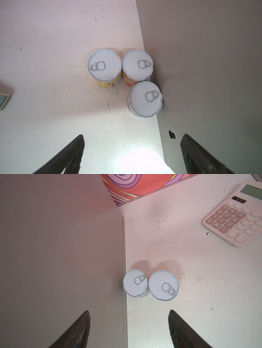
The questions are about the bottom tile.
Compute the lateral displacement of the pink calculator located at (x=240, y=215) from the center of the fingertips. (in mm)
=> About 313 millimetres to the right, I think.
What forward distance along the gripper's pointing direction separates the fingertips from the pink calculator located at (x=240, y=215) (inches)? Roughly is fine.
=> Close to 9 inches.
